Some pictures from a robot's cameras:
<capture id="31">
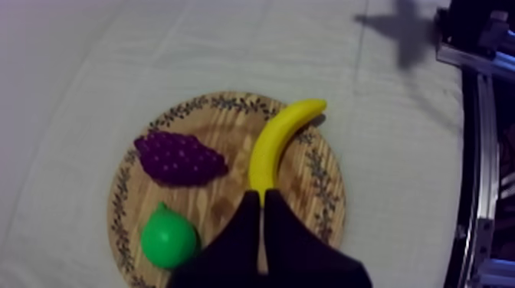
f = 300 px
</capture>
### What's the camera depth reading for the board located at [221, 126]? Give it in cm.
41.7

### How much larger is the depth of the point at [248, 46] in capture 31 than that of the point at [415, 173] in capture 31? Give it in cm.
15.0

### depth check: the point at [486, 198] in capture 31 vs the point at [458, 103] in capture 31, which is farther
point at [458, 103] in capture 31

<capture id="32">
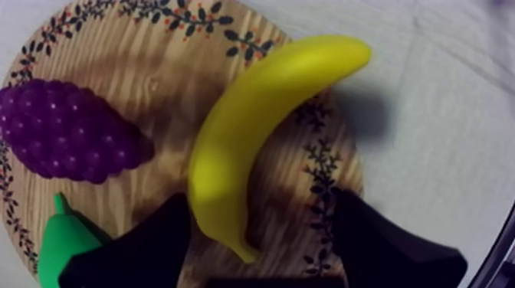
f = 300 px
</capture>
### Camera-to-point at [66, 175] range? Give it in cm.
16.3

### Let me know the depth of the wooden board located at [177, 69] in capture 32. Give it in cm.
18.8

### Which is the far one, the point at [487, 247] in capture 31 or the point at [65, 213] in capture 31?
point at [65, 213] in capture 31

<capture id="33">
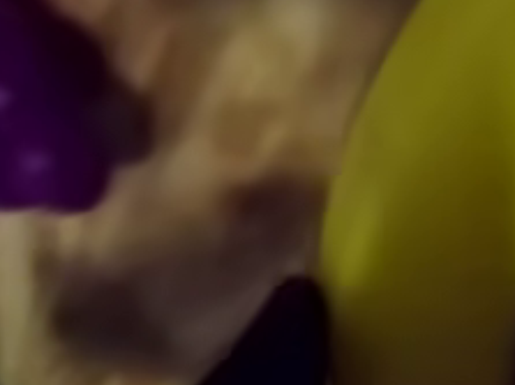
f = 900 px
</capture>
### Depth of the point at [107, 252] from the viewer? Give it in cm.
19.9

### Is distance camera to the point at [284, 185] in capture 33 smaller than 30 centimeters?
Yes

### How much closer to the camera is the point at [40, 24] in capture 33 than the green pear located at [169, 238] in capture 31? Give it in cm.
15.0

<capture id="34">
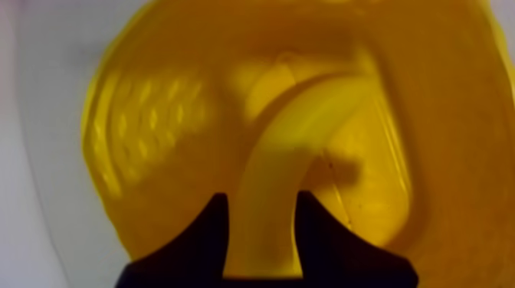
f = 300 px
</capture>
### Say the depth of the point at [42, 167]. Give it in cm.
28.8

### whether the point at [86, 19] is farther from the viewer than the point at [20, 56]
No

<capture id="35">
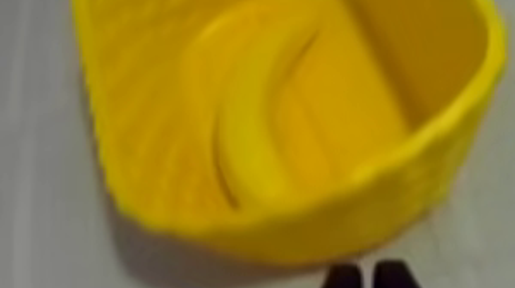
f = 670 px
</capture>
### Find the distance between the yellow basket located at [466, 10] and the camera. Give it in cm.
29.4

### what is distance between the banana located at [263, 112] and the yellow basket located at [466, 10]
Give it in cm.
15.4

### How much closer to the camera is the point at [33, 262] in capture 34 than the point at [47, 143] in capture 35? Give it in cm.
14.7

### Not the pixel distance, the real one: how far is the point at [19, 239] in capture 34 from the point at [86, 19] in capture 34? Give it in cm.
32.9

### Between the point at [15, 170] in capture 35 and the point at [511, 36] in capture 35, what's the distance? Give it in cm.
35.6

